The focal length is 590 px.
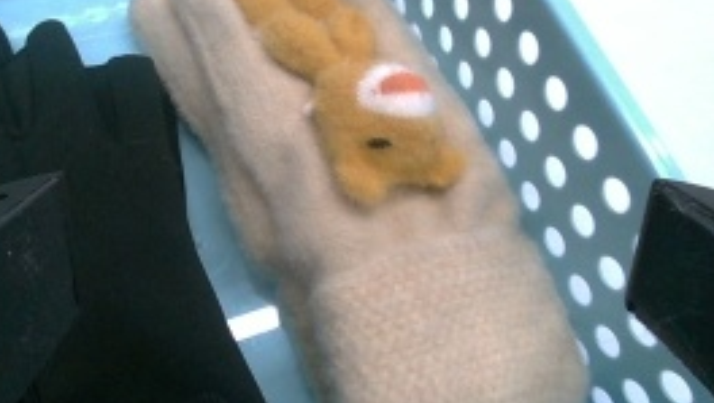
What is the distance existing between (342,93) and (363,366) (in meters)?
0.072

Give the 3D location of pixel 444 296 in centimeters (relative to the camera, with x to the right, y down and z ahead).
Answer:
(2.2, 2.4, 15.3)

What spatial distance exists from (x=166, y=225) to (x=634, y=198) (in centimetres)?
12.2

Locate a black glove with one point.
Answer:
[79, 296]

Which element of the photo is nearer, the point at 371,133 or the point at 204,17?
the point at 371,133

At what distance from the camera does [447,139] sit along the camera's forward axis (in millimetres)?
175

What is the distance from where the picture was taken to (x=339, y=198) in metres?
0.159

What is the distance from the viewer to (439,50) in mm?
202

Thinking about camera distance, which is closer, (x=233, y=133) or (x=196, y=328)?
(x=196, y=328)

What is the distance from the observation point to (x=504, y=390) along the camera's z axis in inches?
5.81

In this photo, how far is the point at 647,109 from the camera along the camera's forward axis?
0.244 meters

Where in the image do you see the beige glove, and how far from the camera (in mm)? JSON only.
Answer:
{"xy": [379, 255], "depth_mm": 155}

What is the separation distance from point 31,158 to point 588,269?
161mm

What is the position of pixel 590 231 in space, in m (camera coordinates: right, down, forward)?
(0.060, 0.008, 0.156)

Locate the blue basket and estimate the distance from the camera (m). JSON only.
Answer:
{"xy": [566, 160], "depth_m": 0.158}

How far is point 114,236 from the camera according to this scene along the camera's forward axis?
0.528 ft

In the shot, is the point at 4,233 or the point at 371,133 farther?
the point at 371,133

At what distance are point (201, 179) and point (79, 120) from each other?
0.146 feet

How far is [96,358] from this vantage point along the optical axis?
0.482 ft

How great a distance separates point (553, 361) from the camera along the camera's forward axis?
15.7cm
